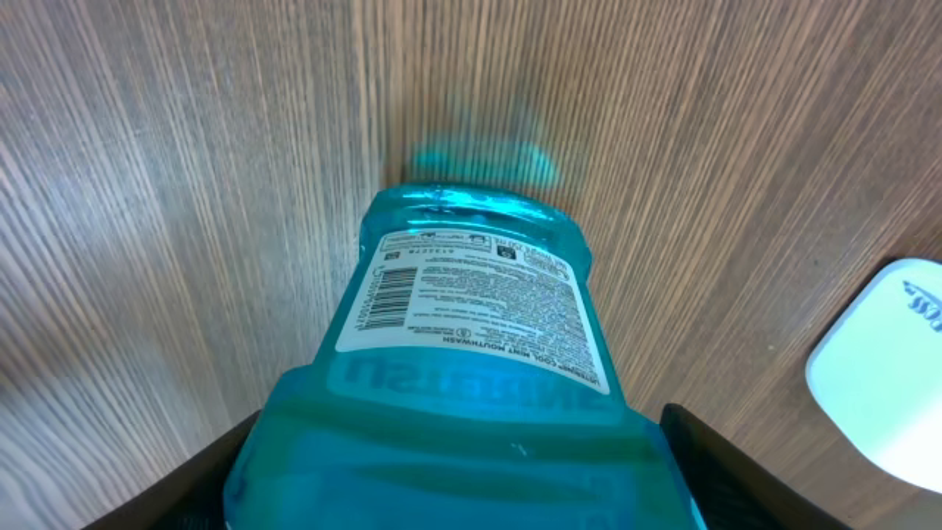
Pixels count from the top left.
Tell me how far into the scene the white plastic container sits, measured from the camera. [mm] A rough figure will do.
203
